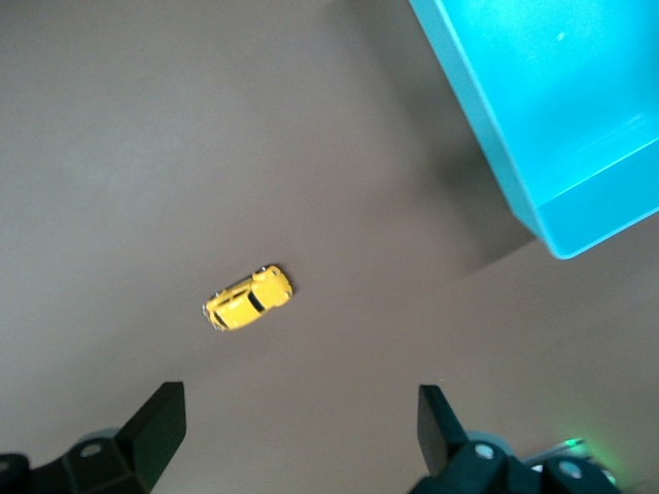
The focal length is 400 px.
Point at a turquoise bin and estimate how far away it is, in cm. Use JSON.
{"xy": [554, 77], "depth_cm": 40.9}
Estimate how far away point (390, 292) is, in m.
0.494
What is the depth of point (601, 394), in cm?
56.0
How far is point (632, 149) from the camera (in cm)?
43.7
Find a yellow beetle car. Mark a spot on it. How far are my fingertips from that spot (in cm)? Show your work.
Where the fingertips would meet: at (305, 393), depth ~ 16.4 cm
Yellow beetle car: at (237, 306), depth ~ 46.2 cm
Ahead = object depth - fingertip depth = 46.2 - 16.4 = 29.8 cm
Right of the fingertips ~ -9.9 cm
Down from the fingertips ~ 0.7 cm
Distance = sqrt(ahead**2 + right**2 + down**2) = sqrt(29.8**2 + (-9.9)**2 + 0.7**2) = 31.4 cm
